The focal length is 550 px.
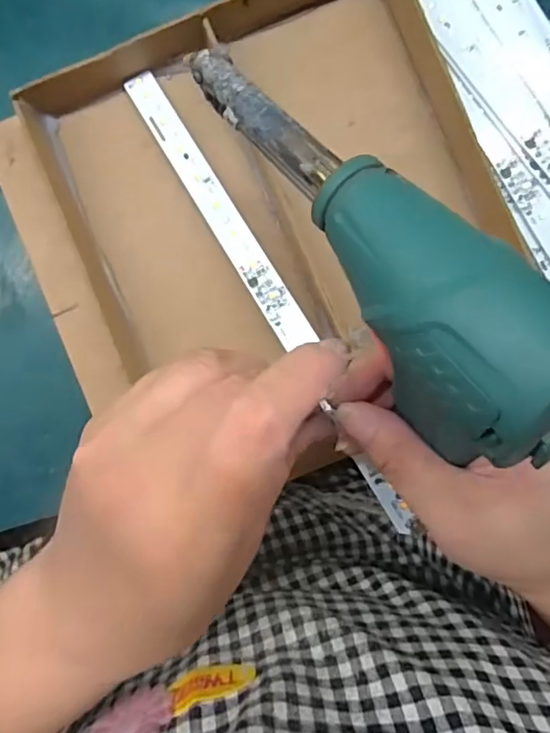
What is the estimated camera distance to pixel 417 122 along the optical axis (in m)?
0.30

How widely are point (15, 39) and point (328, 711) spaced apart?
1.241 feet

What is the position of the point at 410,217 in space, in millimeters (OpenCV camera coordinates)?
(36, -41, 146)

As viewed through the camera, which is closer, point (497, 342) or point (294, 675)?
point (497, 342)

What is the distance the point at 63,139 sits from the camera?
30.7cm

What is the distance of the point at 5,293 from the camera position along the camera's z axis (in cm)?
32.0

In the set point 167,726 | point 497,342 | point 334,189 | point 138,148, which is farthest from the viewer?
point 138,148

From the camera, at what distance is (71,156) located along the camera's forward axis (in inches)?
12.13

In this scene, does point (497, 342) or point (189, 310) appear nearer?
point (497, 342)

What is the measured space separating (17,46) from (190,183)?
0.464 ft

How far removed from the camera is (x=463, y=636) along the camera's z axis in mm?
261

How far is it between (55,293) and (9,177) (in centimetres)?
7.5

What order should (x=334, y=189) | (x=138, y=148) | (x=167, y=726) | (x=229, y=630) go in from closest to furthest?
1. (x=334, y=189)
2. (x=167, y=726)
3. (x=229, y=630)
4. (x=138, y=148)

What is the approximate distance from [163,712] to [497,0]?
1.276 ft

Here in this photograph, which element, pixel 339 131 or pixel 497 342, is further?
pixel 339 131

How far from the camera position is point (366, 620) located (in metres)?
0.27

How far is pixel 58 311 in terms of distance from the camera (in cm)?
31.6

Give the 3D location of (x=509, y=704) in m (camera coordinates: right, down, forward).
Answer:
(0.086, 0.123, 0.228)

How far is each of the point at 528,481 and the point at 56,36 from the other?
341mm

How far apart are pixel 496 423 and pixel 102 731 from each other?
20.8 centimetres

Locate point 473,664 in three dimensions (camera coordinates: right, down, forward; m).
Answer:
(0.079, 0.116, 0.243)

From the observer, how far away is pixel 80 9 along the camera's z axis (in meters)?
0.30

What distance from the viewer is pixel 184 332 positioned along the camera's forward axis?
1.009ft
